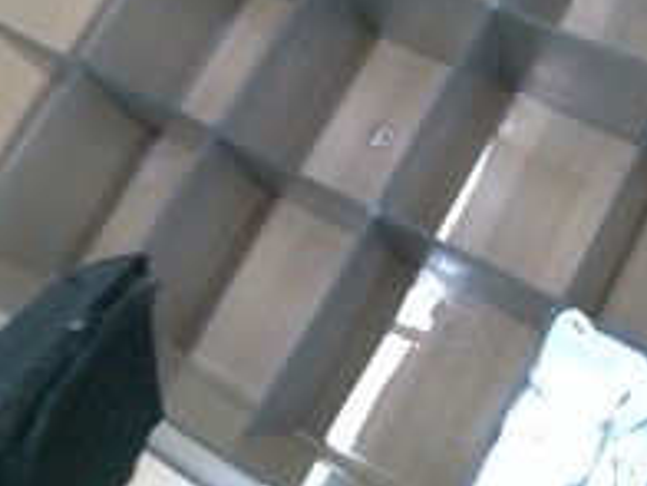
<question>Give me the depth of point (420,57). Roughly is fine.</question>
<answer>0.27 meters.</answer>
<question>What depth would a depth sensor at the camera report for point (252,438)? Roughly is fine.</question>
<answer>0.20 meters.</answer>
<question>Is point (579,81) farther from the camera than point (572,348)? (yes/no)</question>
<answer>Yes.</answer>
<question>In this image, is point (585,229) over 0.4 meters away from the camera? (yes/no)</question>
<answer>No.</answer>
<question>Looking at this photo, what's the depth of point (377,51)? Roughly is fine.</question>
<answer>0.27 meters.</answer>
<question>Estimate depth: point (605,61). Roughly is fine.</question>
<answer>0.21 meters.</answer>
